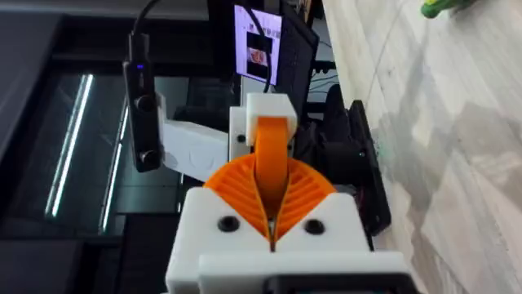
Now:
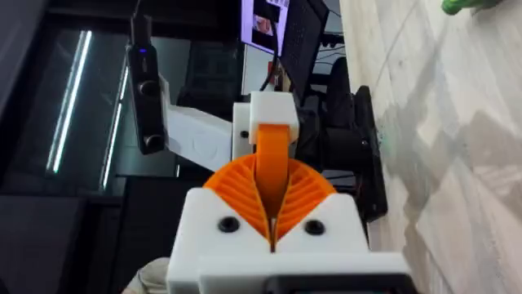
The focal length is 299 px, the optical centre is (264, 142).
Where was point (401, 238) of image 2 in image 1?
[408, 246]
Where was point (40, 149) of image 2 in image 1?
[39, 193]
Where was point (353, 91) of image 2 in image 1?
[347, 107]
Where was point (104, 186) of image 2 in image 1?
[104, 228]
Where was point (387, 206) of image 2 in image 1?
[391, 216]
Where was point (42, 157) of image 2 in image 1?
[41, 201]
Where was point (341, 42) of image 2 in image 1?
[333, 67]
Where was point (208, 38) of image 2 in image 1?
[205, 75]
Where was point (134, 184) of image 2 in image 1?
[134, 221]
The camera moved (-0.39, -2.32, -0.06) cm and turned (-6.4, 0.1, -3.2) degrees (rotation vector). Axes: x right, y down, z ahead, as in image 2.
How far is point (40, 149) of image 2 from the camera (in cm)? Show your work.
Match in image 1: (39, 193)
Lens distortion: small
With the camera's turn undone = (39, 193) rotated by (6.4, -0.1, 3.2) degrees = (39, 147)
Parallax in y = 147 - 149 = -2 px, too small to triangulate
Depth ≈ 257.2 cm
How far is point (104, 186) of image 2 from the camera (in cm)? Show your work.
Match in image 1: (104, 228)
Lens distortion: small
With the camera's turn undone = (104, 228) rotated by (6.4, -0.1, 3.2) degrees = (104, 184)
Parallax in y = 184 - 186 = -2 px, too small to triangulate
Depth ≈ 268.4 cm
